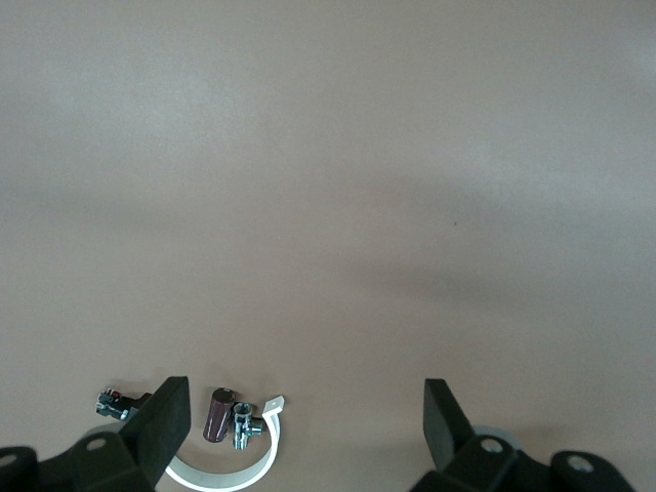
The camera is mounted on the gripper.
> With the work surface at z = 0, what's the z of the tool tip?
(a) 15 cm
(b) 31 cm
b
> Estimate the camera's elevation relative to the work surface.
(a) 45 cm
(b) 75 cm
a
